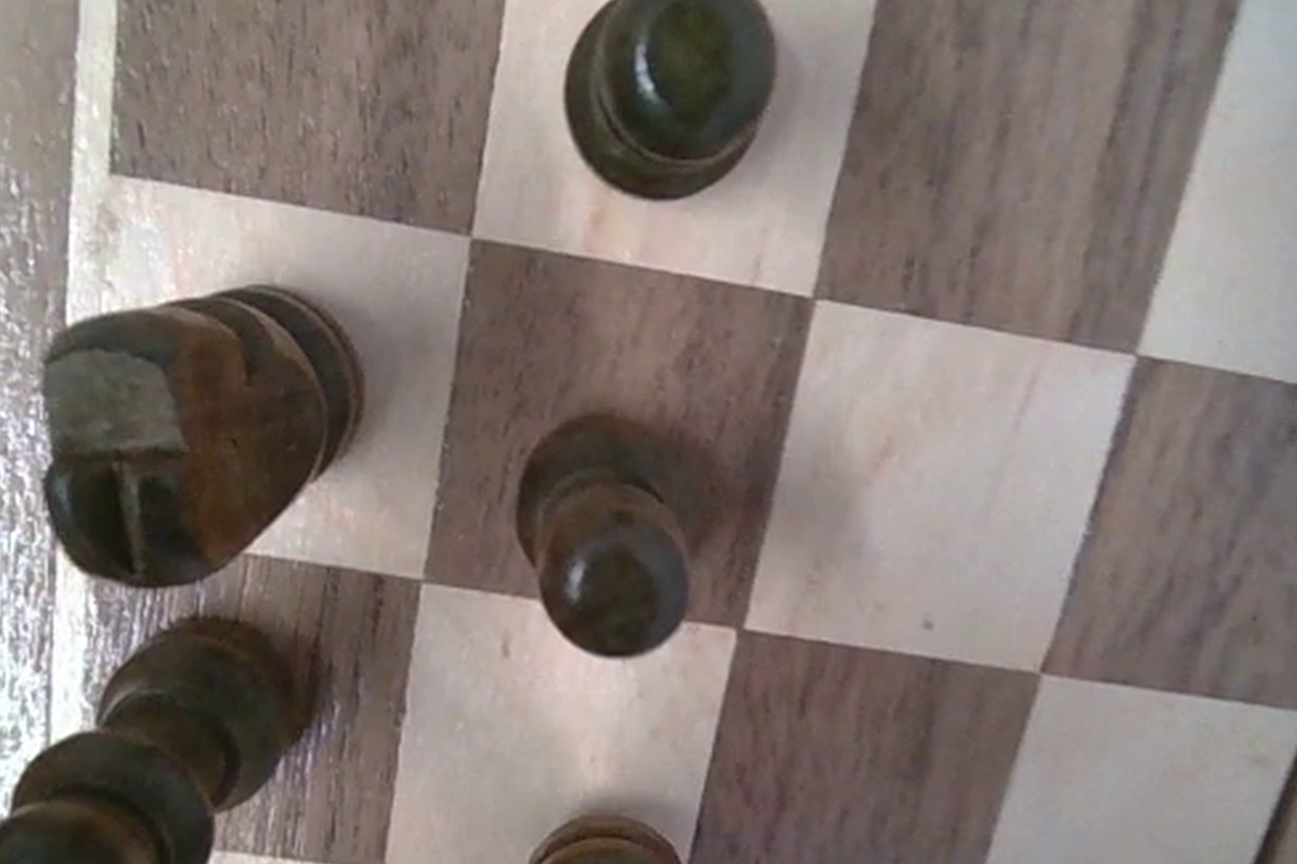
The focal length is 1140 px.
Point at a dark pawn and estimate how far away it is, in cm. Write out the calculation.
Pixel: (671, 67)
Opposite edges: (601, 9), (744, 152)
Apparent size = sqrt((744 - 601)^2 + (152 - 9)^2) = 202 px
Physical size: about 1.2 cm
Depth = focal length * physical size / apparent size = 1140 * 1.2 / 202 = 6.8 cm
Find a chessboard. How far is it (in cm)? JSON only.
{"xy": [1165, 333], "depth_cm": 10.0}
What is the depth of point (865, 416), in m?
0.102
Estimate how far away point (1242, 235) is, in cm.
9.8
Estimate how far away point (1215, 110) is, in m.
0.095
